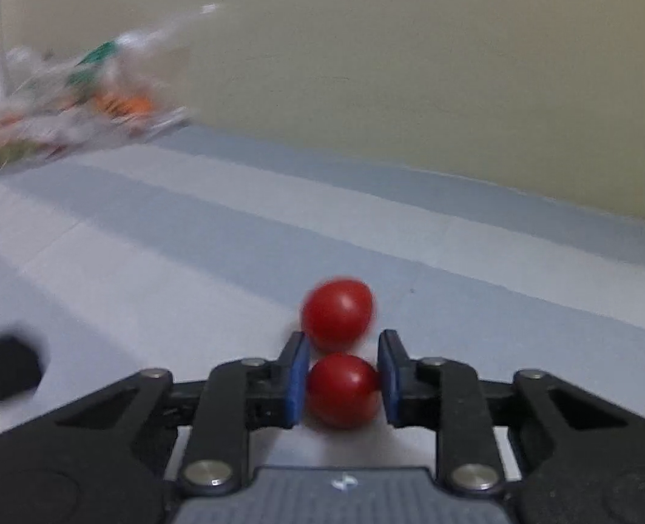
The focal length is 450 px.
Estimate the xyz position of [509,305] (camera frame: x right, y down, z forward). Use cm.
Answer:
(10.3, 2.6, 22.4)

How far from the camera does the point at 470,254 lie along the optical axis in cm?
26.2

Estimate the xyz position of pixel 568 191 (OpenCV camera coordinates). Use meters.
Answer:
(0.184, -0.049, 0.287)

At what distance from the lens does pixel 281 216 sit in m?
0.312

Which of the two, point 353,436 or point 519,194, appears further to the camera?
point 519,194

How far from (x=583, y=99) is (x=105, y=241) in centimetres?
35.3

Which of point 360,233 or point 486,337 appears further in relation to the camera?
point 360,233

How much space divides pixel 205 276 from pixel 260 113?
17.4 centimetres

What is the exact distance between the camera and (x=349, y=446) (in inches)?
6.33

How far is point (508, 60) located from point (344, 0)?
12.6cm

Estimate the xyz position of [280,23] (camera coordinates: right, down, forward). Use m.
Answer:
(-0.035, -0.187, 0.305)

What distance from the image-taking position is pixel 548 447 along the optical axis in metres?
0.061

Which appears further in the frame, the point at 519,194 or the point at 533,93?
the point at 519,194

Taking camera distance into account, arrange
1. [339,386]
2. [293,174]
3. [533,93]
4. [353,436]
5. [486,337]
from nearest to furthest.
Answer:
1. [339,386]
2. [353,436]
3. [486,337]
4. [533,93]
5. [293,174]

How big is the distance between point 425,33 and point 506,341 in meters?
0.210

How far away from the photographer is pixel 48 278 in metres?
0.252

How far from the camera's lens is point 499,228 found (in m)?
0.278

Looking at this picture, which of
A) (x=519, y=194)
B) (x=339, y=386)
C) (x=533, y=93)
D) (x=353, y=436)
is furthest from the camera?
(x=519, y=194)

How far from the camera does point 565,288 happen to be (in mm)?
228

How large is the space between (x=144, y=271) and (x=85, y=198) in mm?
117

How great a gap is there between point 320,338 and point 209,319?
10.5cm

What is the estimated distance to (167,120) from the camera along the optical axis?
1.348 feet

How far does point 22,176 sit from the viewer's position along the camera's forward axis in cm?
34.0
